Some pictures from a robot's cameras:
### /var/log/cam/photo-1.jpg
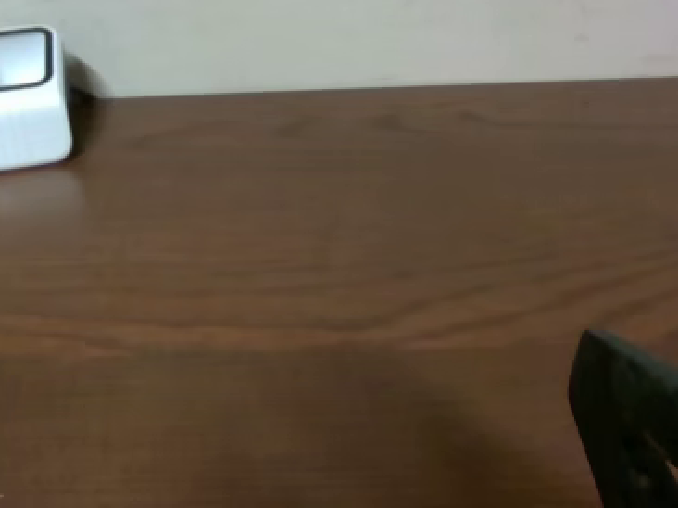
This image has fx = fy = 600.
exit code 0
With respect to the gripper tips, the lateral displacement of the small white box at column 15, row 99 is 19cm left.
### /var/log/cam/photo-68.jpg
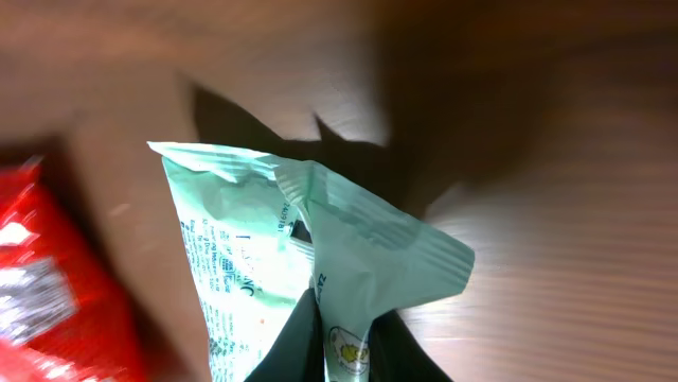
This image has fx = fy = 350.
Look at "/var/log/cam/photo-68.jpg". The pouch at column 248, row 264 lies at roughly 9cm from the camera.
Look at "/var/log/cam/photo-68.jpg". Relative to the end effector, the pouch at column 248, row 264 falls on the left.
